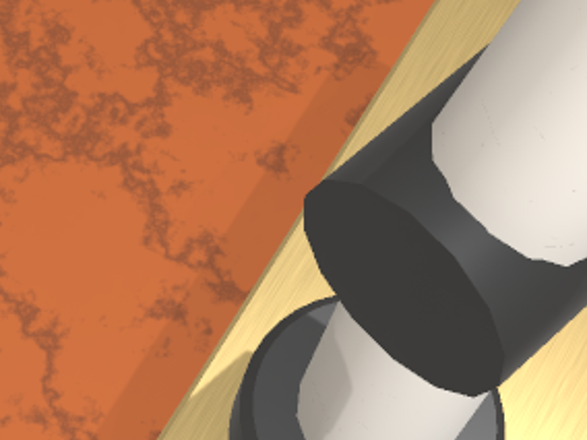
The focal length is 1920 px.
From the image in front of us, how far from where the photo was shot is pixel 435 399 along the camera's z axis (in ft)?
1.845

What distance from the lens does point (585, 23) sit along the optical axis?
15.29 inches

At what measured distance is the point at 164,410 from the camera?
4.748 ft

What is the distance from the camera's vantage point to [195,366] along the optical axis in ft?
4.812

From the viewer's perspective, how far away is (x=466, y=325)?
477mm

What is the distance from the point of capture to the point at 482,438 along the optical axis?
649mm

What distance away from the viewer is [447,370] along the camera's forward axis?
19.69 inches

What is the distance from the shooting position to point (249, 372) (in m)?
0.648
